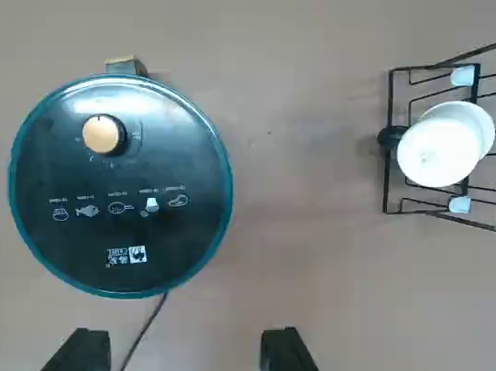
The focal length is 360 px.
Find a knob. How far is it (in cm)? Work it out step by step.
Location: (104, 132)
Opposite edges: (82, 134), (125, 134)
Apparent span = 125 - 82 = 43 px
True span: about 3.5 cm
Distance = focal length * true span / apparent span = 360 * 3.5 / 43 = 29.3 cm
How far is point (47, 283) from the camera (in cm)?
62.6
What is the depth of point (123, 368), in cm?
65.9
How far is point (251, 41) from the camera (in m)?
0.540
